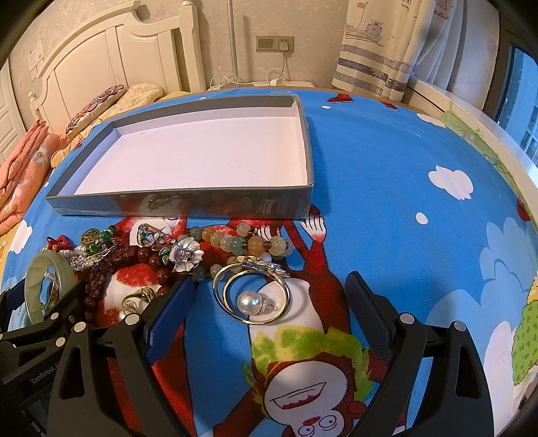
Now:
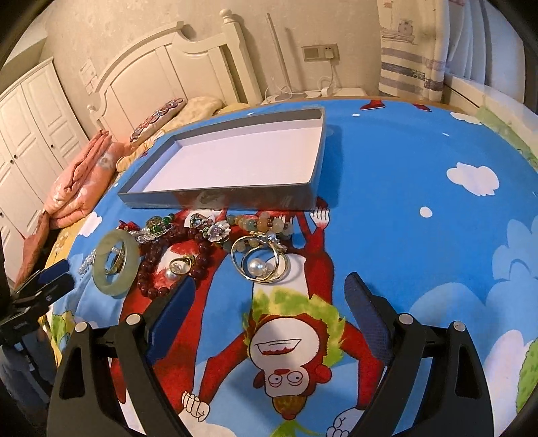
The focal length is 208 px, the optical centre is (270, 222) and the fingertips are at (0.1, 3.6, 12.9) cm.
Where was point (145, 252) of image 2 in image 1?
[84, 282]
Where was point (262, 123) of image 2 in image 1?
[219, 108]
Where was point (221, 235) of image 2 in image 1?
[191, 261]
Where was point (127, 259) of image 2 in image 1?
[63, 292]
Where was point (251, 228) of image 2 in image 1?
[238, 250]
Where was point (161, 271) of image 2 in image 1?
[111, 311]
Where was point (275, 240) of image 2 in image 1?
[273, 266]
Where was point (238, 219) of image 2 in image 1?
[209, 234]
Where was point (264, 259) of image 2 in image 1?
[255, 289]
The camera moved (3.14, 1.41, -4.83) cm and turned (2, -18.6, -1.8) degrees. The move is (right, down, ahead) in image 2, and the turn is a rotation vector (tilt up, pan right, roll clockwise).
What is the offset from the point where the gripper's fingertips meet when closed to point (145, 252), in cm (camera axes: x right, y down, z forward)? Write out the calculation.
Same point in image 1: (84, 282)
Lens distortion: too large to triangulate
Estimated depth ≈ 19.4 cm
Right of the camera ≈ -13.5 cm
Down from the camera ≈ 3.2 cm
Offset = (right, down, depth) - fingertips = (-13.5, 3.2, 19.4) - (0.1, 3.6, 12.9) = (-13.6, -0.4, 6.5) cm
Between the fingers? no
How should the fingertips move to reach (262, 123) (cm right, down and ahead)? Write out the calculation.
Same point in image 1: (219, 108)
Lens distortion: too large to triangulate
Estimated depth ≈ 29.5 cm
Right of the camera ≈ -1.3 cm
Down from the camera ≈ -15.3 cm
Offset = (right, down, depth) - fingertips = (-1.3, -15.3, 29.5) - (0.1, 3.6, 12.9) = (-1.4, -18.9, 16.6) cm
Between the fingers? no
